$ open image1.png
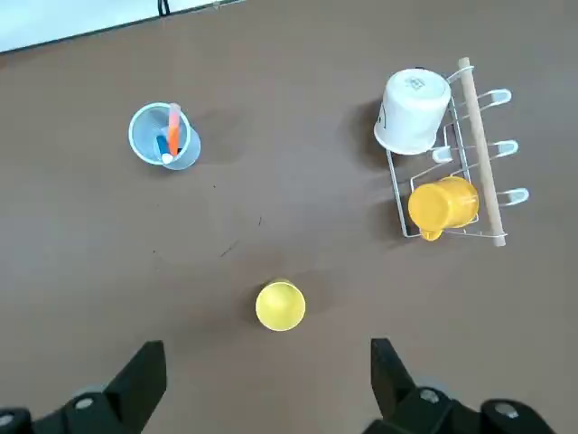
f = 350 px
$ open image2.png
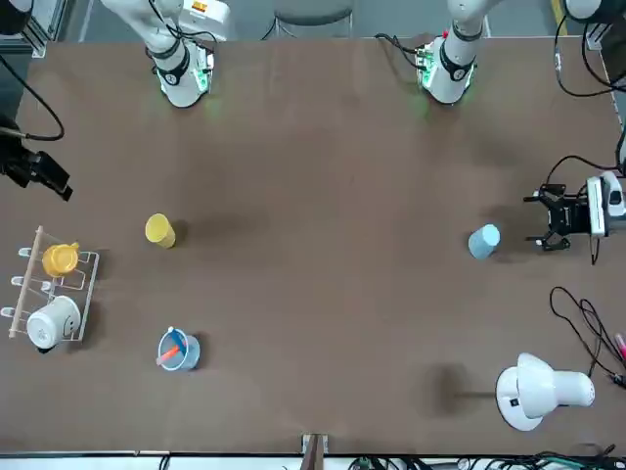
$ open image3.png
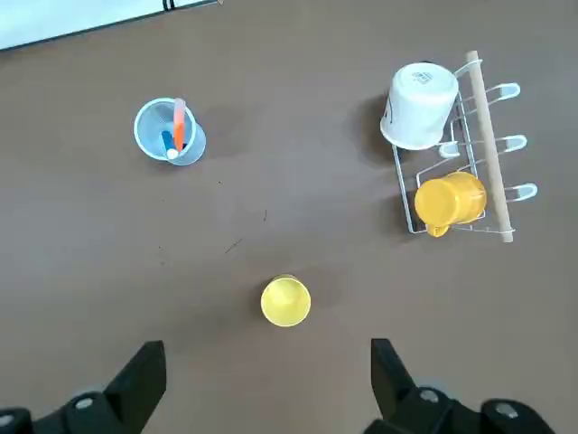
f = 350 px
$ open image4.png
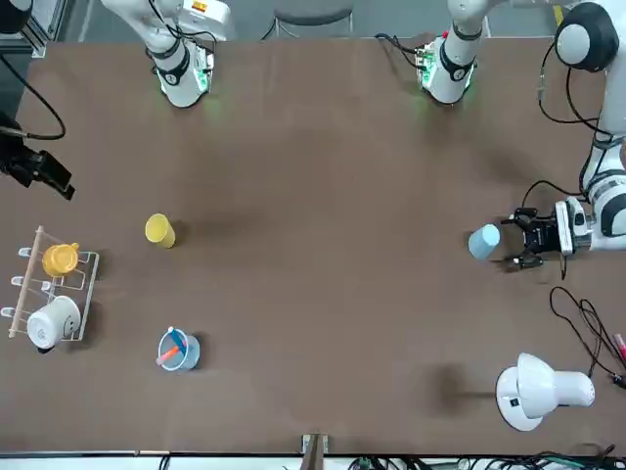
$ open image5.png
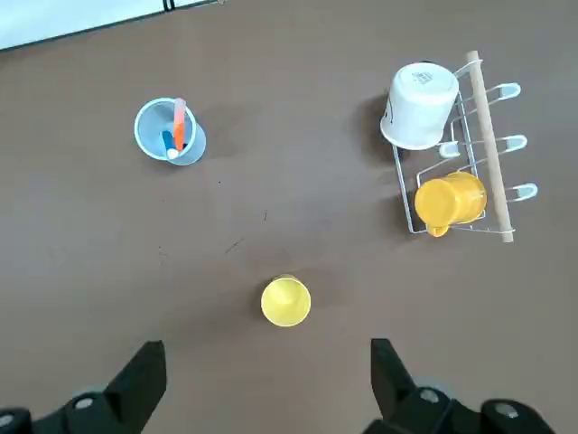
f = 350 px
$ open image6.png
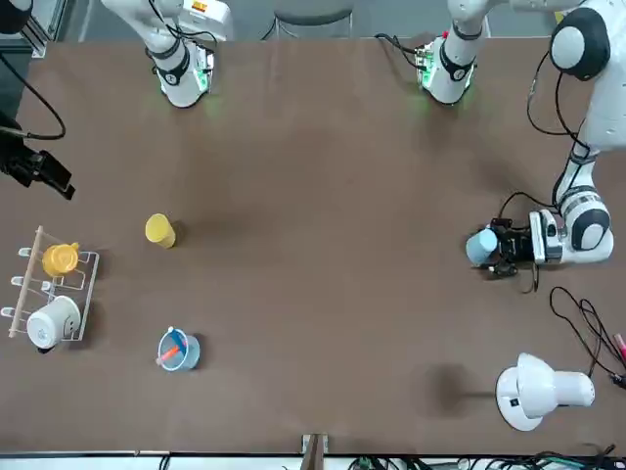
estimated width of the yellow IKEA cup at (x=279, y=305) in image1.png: 84 millimeters
